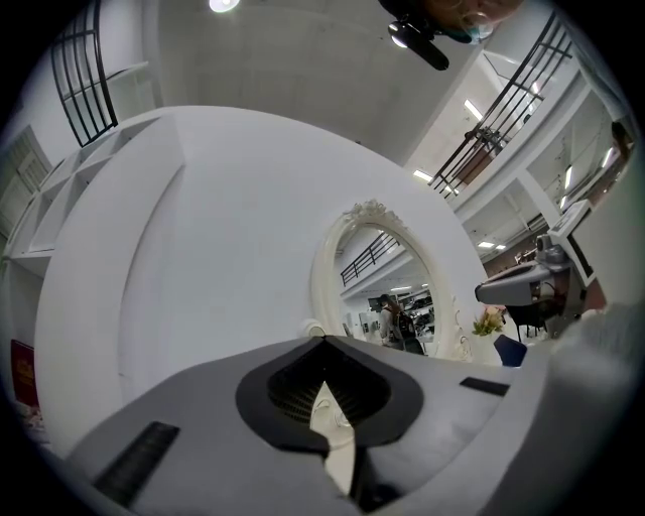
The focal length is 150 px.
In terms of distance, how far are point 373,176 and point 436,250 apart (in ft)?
1.863

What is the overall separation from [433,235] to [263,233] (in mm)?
852

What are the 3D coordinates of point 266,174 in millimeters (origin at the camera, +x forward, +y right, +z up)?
(607, -247, 373)

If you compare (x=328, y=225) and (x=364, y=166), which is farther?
(x=364, y=166)

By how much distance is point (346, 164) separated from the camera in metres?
0.835

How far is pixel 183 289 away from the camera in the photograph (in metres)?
0.324

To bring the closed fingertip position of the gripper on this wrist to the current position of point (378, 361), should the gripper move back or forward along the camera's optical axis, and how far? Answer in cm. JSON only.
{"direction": "back", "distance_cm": 4.4}

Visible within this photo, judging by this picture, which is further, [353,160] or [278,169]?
[353,160]

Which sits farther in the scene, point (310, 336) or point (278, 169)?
point (278, 169)

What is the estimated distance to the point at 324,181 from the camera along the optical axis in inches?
26.69

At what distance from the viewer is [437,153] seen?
3.830m

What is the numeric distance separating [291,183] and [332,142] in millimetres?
700

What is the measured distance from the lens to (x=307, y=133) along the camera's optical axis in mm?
984

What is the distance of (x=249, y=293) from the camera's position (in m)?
0.376

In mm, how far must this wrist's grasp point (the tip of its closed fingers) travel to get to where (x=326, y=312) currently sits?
263

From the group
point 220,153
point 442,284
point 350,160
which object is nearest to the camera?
point 442,284

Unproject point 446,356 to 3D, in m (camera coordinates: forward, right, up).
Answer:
(0.376, 0.427, -0.336)

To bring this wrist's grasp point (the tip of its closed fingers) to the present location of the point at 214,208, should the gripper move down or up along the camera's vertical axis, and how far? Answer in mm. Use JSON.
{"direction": "up", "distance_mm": 232}

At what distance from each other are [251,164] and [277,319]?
69.4 cm

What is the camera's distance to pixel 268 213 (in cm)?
51.0

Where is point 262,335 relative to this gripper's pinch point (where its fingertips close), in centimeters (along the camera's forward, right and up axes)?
(22.9, -15.5, -13.8)

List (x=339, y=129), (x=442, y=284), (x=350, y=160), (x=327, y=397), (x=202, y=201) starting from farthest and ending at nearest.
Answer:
(x=339, y=129)
(x=350, y=160)
(x=442, y=284)
(x=202, y=201)
(x=327, y=397)

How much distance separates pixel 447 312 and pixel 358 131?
5.458 meters

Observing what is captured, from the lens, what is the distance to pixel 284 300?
39.3 cm

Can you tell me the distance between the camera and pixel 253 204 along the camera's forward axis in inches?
20.15

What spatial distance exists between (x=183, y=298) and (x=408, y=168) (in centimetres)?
623.0

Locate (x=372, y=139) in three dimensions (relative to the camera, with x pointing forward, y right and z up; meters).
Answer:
(4.062, 1.643, 3.859)
